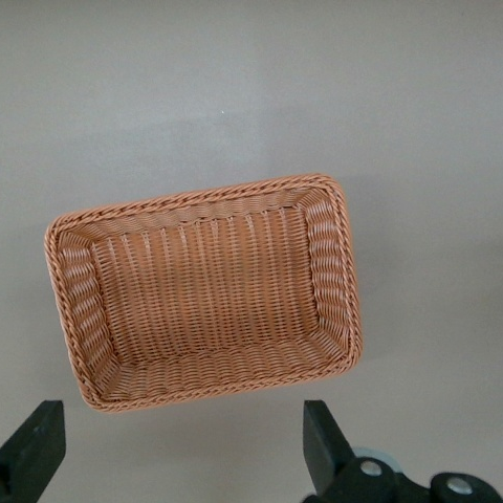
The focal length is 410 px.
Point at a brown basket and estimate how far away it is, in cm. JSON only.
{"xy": [213, 292], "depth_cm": 49.5}
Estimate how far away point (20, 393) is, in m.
0.52
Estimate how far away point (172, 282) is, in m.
0.49
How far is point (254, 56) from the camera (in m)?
0.45
